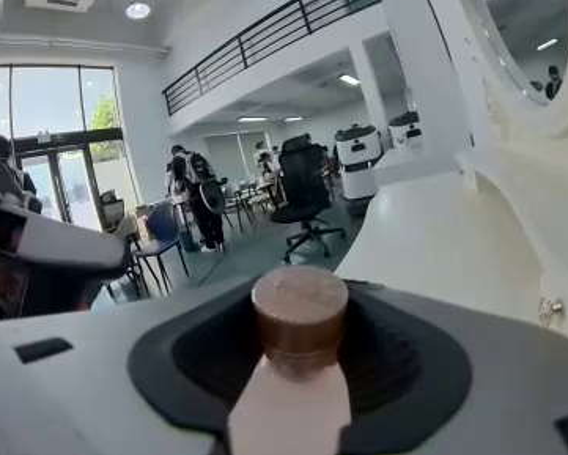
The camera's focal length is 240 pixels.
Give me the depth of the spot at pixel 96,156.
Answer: 4736 mm, roughly.
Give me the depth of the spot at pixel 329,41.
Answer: 2885 mm, roughly.
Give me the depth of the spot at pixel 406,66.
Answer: 1010 mm, roughly.
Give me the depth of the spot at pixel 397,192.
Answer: 766 mm, roughly.
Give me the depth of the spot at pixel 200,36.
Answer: 4156 mm, roughly.
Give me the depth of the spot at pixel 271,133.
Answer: 6713 mm, roughly.
